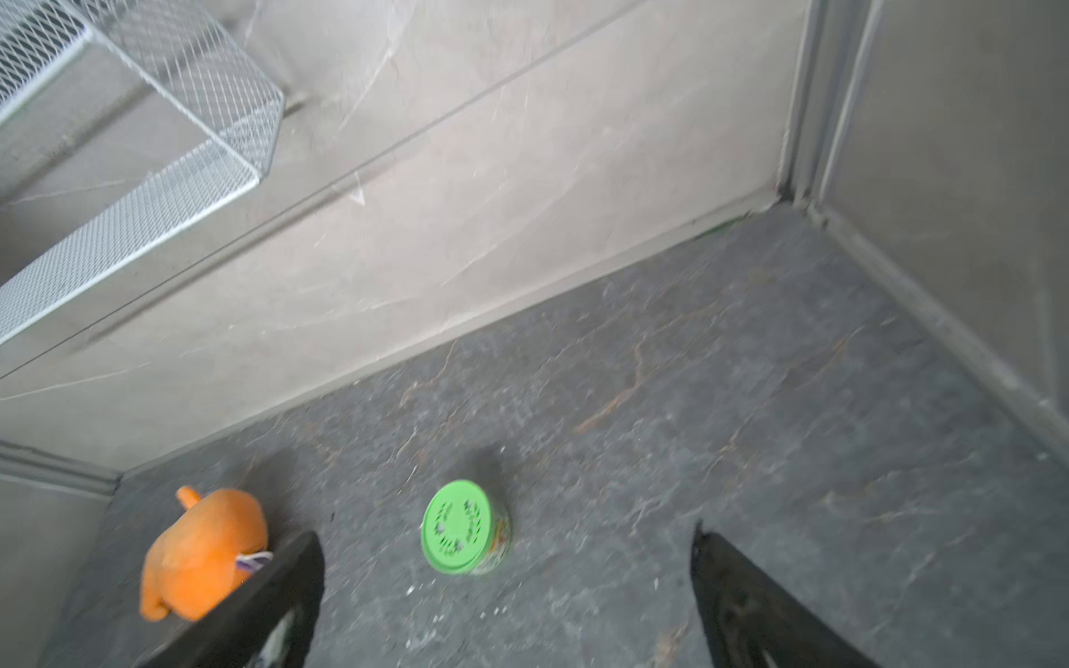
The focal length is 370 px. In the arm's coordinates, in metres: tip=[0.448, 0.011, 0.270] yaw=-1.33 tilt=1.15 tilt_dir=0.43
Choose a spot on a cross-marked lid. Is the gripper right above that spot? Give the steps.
Cross-marked lid: at (458, 511)
Where the gripper would land: (646, 609)
Offset right in the picture ~ -0.143 m
Offset up in the picture ~ 0.066 m
Picture right, in the arm's axes = (cos(yaw), sin(yaw)) = (cos(-1.33), sin(-1.33)) = (0.238, -0.971)
Picture up, in the arm's axes = (-sin(yaw), cos(yaw)) = (0.971, 0.238)
Move = offset right * picture right + offset up * picture up = -0.143 * (0.238, -0.971) + 0.066 * (0.971, 0.238) = (0.030, 0.155) m
New position = tip + move = (0.448, 0.011) + (0.030, 0.155) = (0.478, 0.166) m
Length of the move = sqrt(0.030**2 + 0.155**2) = 0.158 m
Lined up (within 0.02 m)? 0.158 >= 0.02, so no
